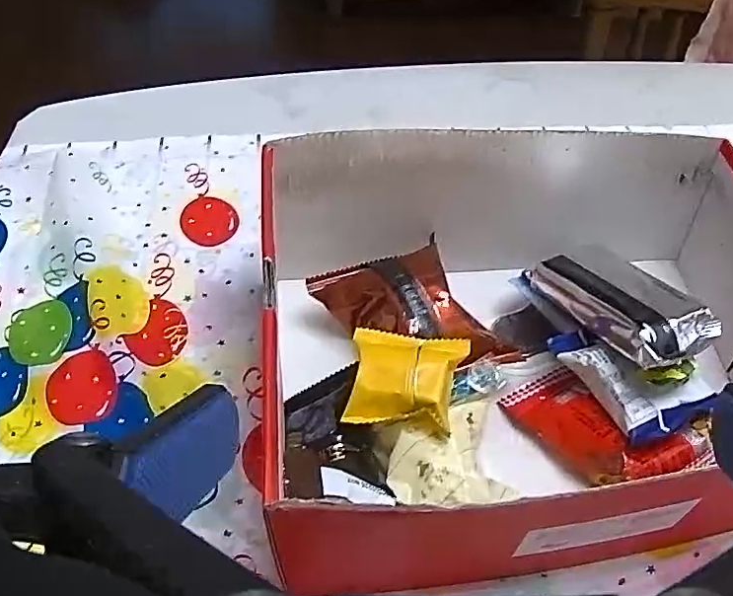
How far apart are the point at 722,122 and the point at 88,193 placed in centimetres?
53.9

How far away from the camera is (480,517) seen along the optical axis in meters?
0.263

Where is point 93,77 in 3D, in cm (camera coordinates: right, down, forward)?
(-77.5, -58.4, 189.0)

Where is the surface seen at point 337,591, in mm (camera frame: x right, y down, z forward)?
(-17, 137, 326)

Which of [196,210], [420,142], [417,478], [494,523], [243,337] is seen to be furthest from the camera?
[196,210]

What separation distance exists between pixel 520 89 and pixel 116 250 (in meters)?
0.369

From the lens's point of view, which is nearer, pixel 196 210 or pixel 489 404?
pixel 489 404

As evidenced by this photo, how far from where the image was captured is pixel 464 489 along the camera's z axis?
330 millimetres

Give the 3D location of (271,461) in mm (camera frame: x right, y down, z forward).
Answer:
(-36, 60, 266)

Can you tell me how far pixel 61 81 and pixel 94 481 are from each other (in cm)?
206.4

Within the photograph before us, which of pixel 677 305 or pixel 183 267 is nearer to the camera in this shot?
pixel 677 305

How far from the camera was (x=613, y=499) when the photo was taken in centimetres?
26.7

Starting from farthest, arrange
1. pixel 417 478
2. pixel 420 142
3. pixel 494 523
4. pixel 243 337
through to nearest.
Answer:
1. pixel 243 337
2. pixel 420 142
3. pixel 417 478
4. pixel 494 523

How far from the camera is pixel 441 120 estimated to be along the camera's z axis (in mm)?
581

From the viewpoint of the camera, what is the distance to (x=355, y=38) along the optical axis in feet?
6.666

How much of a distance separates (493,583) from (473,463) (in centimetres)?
6.3

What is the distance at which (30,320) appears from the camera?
1.418 feet

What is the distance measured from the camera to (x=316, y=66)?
1.932 m

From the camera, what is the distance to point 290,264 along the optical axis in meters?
0.453

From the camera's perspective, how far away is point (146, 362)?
0.414m

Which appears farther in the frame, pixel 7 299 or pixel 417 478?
pixel 7 299

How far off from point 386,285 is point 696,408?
17.7cm

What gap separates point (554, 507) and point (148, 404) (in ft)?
0.757
